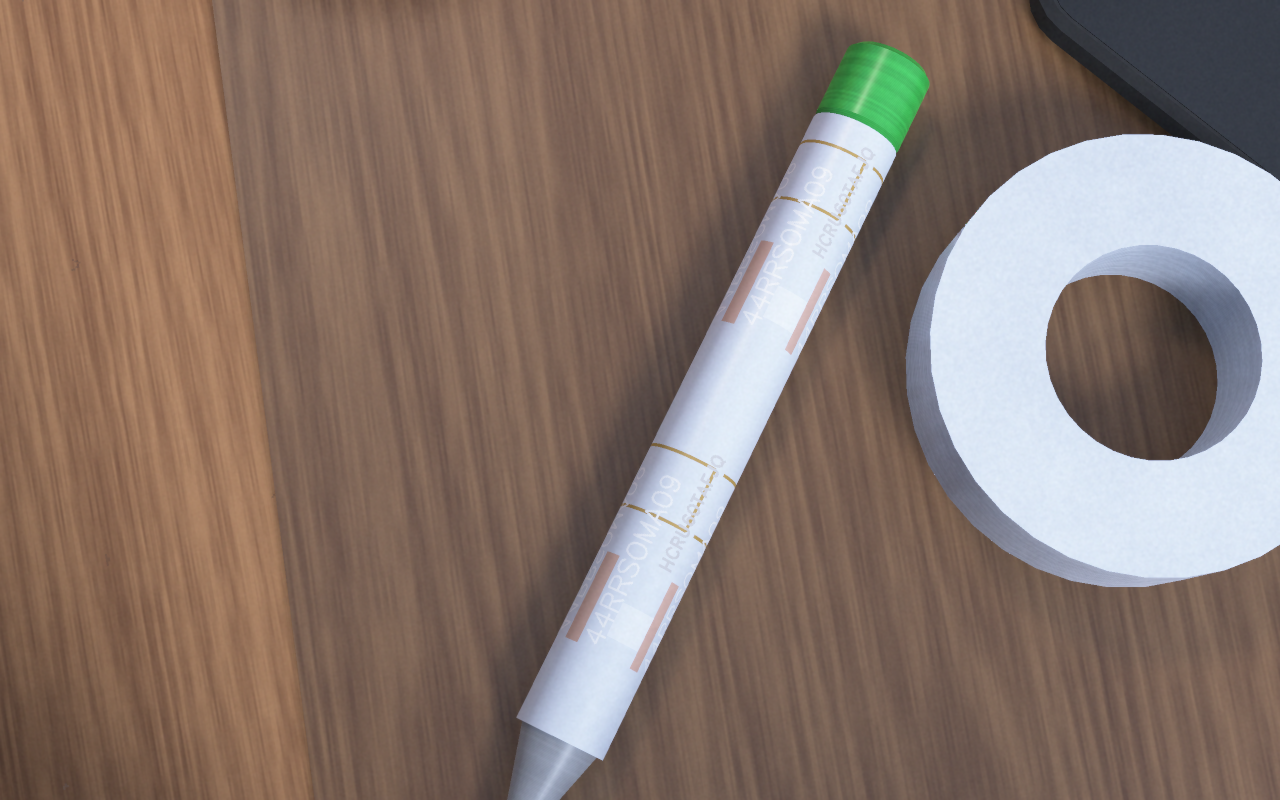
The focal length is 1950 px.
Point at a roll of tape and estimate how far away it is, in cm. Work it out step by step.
Location: (1009, 401)
Endpoints: (1093, 140), (1093, 584)
Size in the image = 584 - 140 = 444 px
Real size ≈ 6.5 cm
Depth = focal length * real size / size in the image = 1950 * 6.5 / 444 = 28.5 cm
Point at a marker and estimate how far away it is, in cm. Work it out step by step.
Location: (715, 421)
Endpoints: (669, 408), (753, 449)
Size in the image = sqrt((753 - 669)^2 + (449 - 408)^2) = 93 px
Real size ≈ 1.4 cm
Depth = focal length * real size / size in the image = 1950 * 1.4 / 93 = 29.4 cm
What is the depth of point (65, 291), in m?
0.30
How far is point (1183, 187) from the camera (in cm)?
28.8
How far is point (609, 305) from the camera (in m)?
0.30
